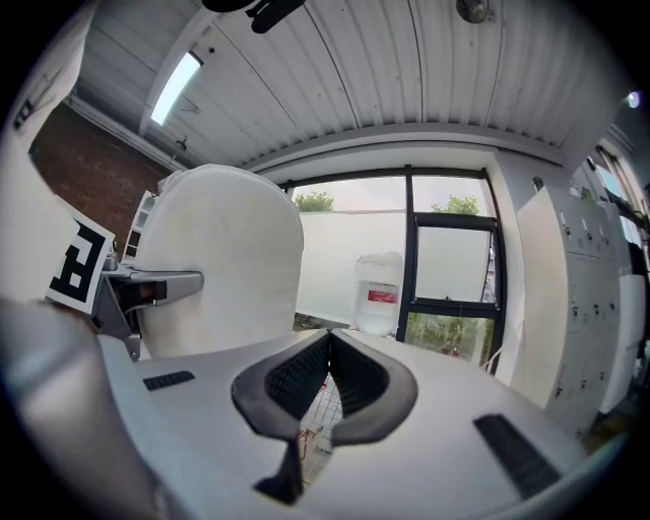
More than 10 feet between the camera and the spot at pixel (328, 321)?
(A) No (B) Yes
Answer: A
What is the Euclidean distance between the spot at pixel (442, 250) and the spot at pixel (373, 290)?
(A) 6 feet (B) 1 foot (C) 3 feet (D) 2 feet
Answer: C
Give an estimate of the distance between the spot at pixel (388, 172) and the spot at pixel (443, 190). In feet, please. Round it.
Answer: 2 feet
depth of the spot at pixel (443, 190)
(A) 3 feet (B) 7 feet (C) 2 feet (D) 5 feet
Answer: D
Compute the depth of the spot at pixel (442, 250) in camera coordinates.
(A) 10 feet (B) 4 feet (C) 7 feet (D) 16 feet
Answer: B
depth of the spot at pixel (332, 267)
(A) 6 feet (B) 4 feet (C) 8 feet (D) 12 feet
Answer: A
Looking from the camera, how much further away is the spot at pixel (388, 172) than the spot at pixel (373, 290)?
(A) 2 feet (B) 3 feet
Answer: B
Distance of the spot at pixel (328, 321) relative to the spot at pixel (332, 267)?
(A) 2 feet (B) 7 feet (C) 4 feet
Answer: A
